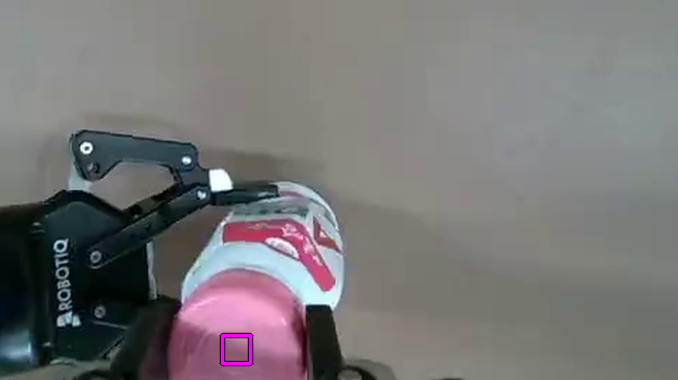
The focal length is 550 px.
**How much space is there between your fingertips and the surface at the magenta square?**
around 1.9 cm

